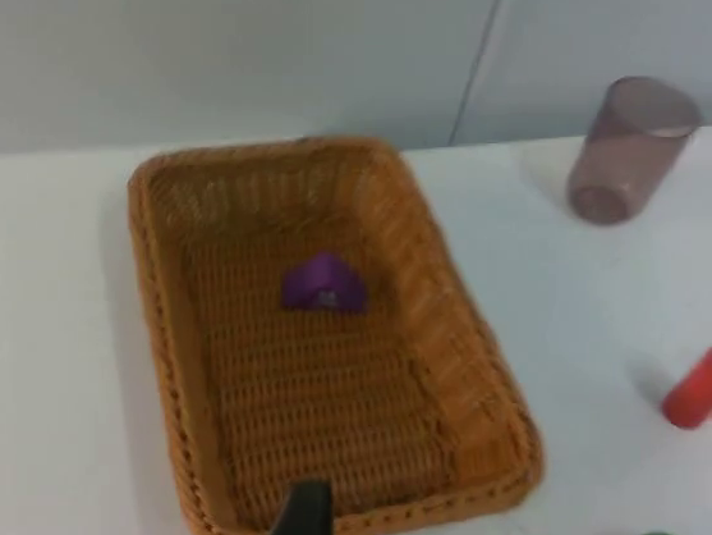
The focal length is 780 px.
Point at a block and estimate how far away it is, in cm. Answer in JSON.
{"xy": [322, 283], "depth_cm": 54.9}
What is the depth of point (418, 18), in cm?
62.9
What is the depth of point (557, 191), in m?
0.682
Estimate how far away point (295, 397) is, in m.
0.521
